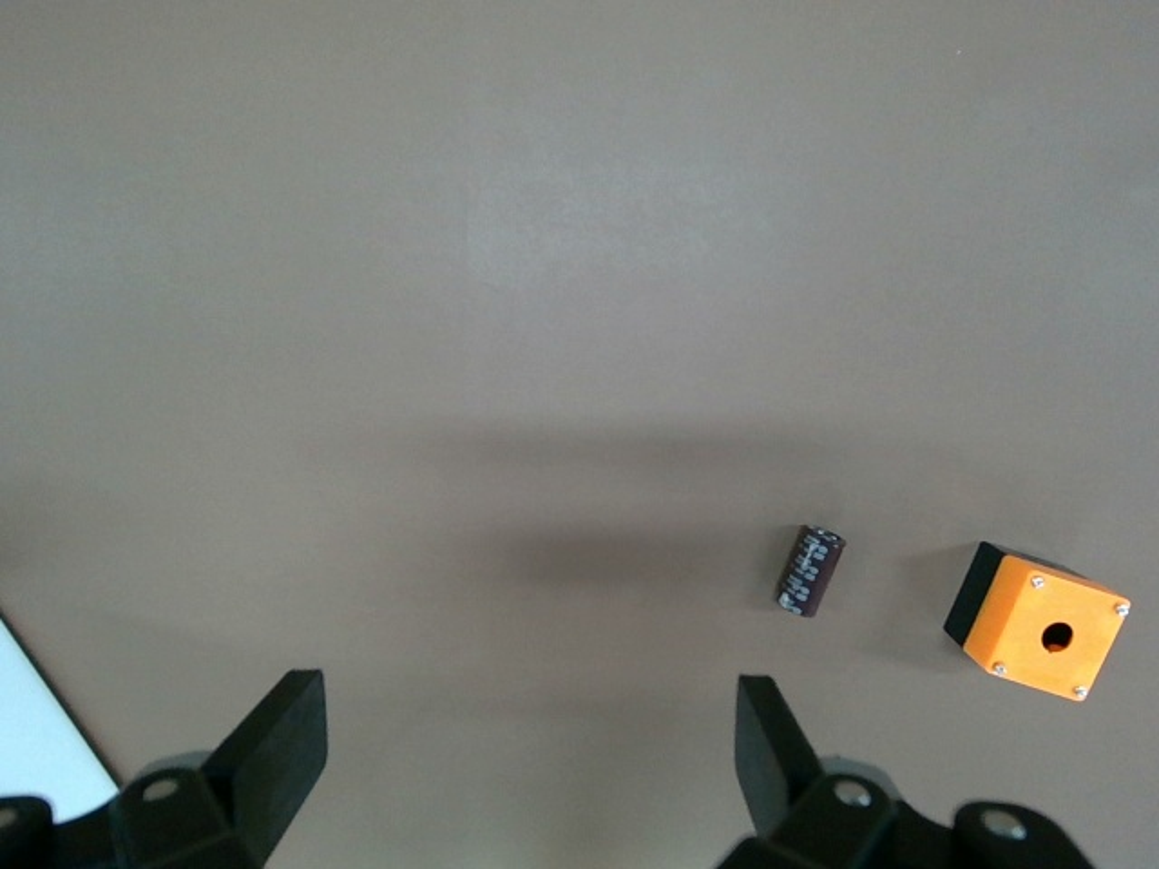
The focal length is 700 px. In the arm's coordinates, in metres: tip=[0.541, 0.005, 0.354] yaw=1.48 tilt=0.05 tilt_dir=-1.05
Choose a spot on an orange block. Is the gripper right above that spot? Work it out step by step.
Orange block: at (1040, 625)
Spot straight below the gripper: (584, 449)
Offset right in the picture ≈ 0.304 m
Offset up in the picture ≈ -0.111 m
Picture right, in the arm's axes = (cos(yaw), sin(yaw)) = (cos(1.48), sin(1.48)) = (0.091, 0.996)
Picture up, in the arm's axes = (-sin(yaw), cos(yaw)) = (-0.996, 0.091)
Move = offset right × picture right + offset up × picture up = 0.304 × (0.091, 0.996) + (-0.111) × (-0.996, 0.091) = (0.138, 0.293) m
Goal = tip + move = (0.541, 0.005) + (0.138, 0.293) = (0.679, 0.298) m
Distance to move = √(0.138² + 0.293²) = 0.324 m
Lined up (within 0.02 m)? 0.324 ≥ 0.02, so no
